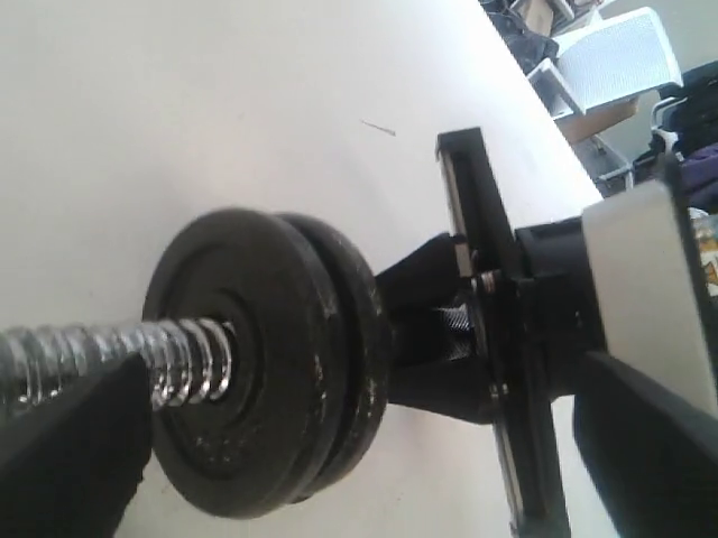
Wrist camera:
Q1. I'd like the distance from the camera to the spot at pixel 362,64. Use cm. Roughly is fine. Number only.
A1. 39

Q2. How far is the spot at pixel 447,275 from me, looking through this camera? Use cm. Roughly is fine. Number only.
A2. 20

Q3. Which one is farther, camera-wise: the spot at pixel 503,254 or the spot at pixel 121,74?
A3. spot at pixel 121,74

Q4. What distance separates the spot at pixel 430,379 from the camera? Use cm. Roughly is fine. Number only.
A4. 19

